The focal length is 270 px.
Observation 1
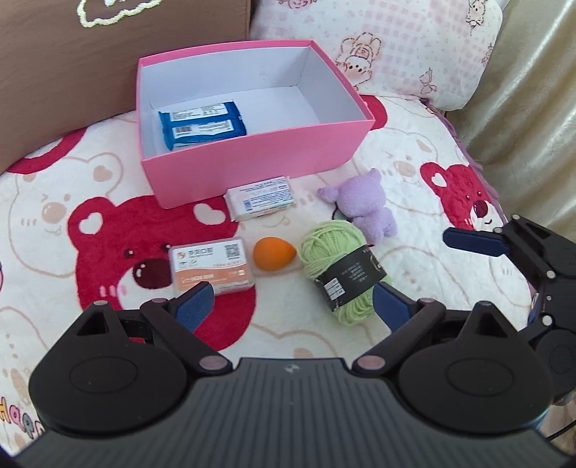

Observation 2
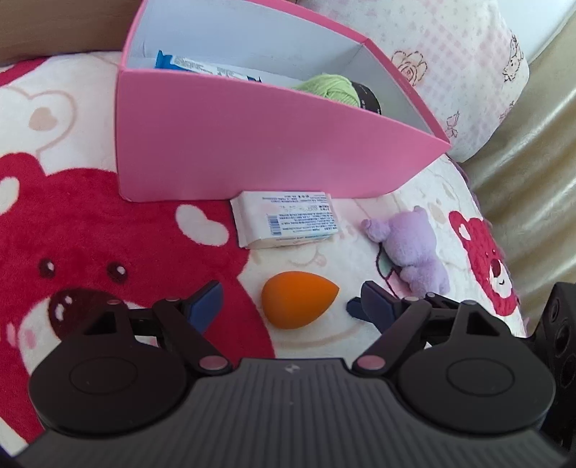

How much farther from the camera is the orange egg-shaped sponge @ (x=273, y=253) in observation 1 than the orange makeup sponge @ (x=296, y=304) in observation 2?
144 millimeters
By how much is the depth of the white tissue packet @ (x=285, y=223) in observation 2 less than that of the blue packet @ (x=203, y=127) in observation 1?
164 millimeters
